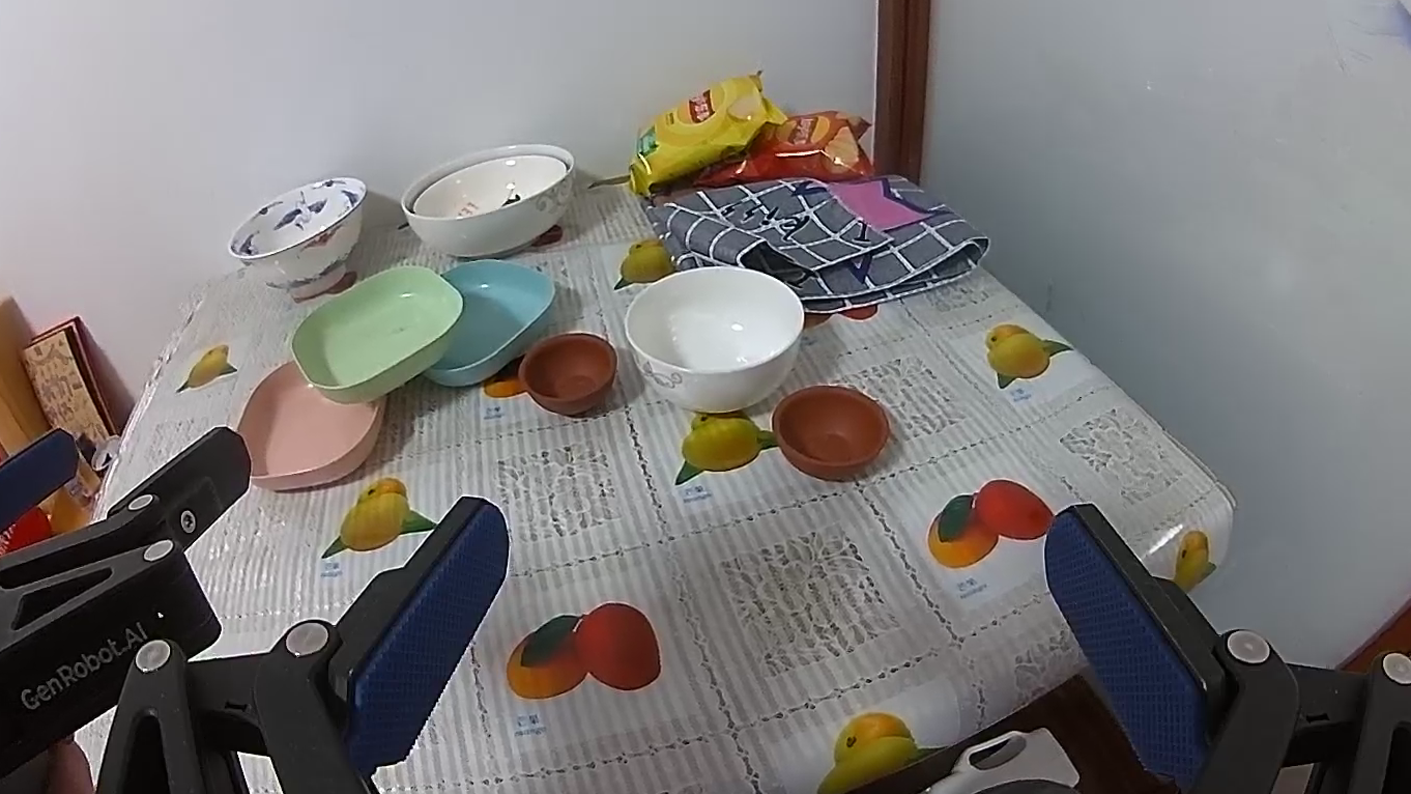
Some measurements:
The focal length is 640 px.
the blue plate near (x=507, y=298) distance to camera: 53.5 centimeters
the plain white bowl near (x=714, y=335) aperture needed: 11.7 centimeters
